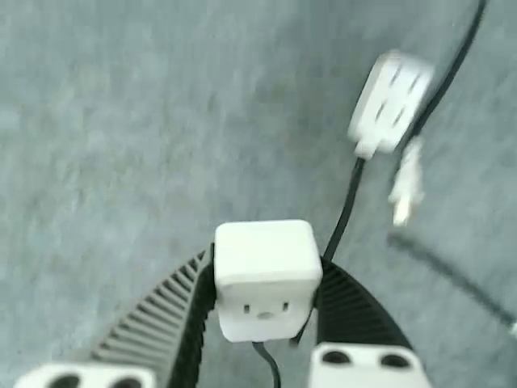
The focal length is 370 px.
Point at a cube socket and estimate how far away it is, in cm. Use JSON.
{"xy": [265, 278], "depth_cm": 10.8}
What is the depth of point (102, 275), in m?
0.222
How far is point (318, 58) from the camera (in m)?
0.208
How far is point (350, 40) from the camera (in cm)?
20.8
